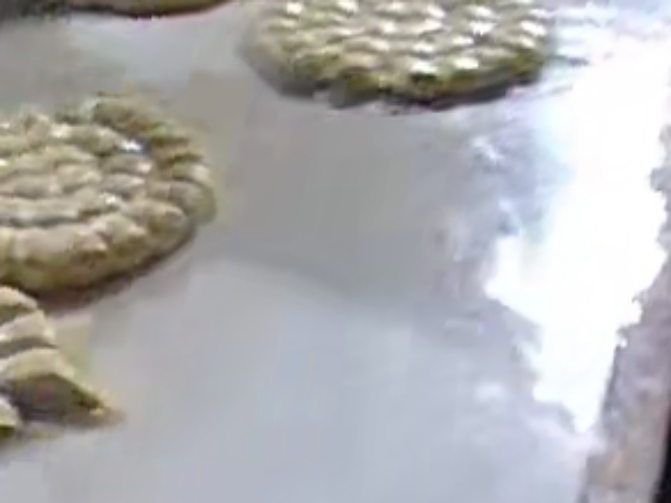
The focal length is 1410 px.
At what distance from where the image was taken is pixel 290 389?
3.192ft

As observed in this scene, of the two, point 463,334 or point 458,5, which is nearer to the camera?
point 463,334

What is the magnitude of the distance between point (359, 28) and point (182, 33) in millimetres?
181

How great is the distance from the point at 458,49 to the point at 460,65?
0.028 meters

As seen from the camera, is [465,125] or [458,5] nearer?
[465,125]

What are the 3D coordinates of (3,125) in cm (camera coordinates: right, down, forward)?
(-27.2, -10.3, 115.7)

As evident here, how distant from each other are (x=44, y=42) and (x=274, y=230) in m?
0.414

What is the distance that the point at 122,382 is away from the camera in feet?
3.076

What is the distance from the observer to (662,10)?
1.528 meters

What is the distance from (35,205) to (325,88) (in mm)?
337

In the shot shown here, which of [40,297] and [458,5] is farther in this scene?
[458,5]

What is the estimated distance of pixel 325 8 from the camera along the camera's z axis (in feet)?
4.692

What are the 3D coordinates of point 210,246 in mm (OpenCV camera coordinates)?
(-96, -4, 1089)

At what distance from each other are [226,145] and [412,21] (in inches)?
12.89

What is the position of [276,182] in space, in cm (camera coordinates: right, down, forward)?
(-4.8, -5.7, 117.0)

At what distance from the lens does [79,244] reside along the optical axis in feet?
3.415

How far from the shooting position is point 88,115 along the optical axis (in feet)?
3.874

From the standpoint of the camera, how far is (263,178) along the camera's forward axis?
116.4 cm

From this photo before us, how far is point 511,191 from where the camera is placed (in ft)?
4.289

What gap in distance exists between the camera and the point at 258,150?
3.863 feet

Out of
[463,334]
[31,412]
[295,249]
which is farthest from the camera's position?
[295,249]

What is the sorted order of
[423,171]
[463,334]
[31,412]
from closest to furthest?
[31,412], [463,334], [423,171]

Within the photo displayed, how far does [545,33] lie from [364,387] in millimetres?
565
